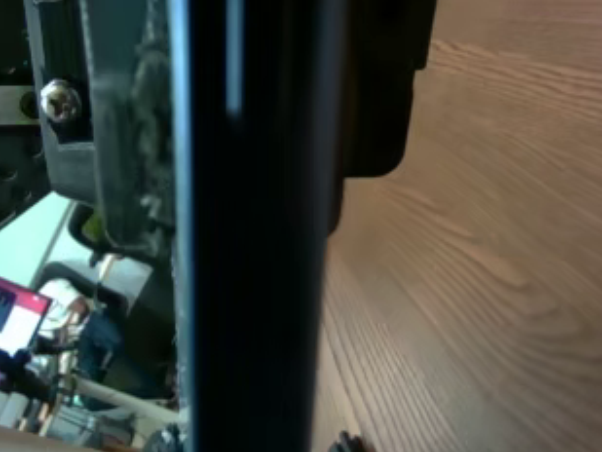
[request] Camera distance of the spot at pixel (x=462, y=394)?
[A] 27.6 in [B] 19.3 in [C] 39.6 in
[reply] [B] 19.3 in
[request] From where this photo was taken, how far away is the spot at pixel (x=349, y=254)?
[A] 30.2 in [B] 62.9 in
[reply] [A] 30.2 in
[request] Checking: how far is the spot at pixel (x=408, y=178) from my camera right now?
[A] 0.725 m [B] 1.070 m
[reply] [A] 0.725 m
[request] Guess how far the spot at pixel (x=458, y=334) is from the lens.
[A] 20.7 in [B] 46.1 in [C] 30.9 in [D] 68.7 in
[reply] [A] 20.7 in
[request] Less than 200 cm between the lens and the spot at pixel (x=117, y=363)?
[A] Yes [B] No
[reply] [B] No
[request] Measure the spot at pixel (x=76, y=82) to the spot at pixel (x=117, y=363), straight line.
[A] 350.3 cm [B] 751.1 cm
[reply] [A] 350.3 cm
